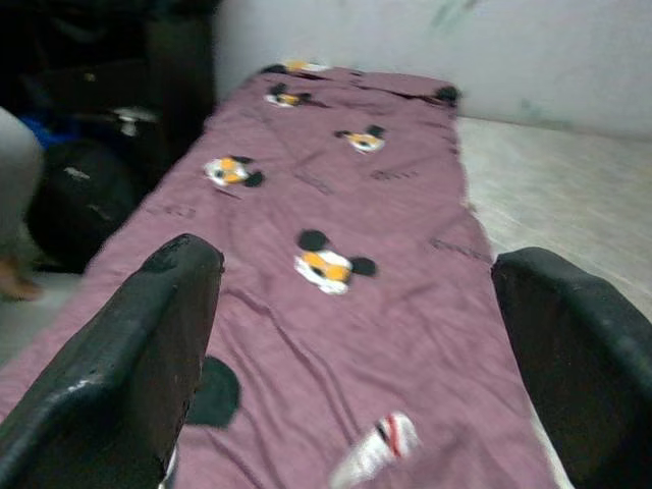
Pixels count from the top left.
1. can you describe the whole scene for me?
a purple cloth printed with cartoon mouse faces is spread out over a long flat surface, running back toward a pale wall. two dark gripper fingers reach in from the sides, and a small whitish item with a red stripe is near the bottom. on the left there's a dark cluttered area with part of a person at the edge.
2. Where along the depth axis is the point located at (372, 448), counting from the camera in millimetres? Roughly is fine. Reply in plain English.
The range from the camera to the point located at (372, 448) is 410 mm.
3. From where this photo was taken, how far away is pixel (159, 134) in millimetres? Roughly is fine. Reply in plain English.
The estimated depth of pixel (159, 134) from the camera is 1109 mm.
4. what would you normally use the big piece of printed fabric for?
it's normally used to cover a bed or mattress, or to keep someone warm.
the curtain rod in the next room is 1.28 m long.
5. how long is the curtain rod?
the curtain rod is 1.28 m long.
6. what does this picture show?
it shows a gripper's view over a purple cartoon-print cloth laid out flat, with a pale wall behind it.
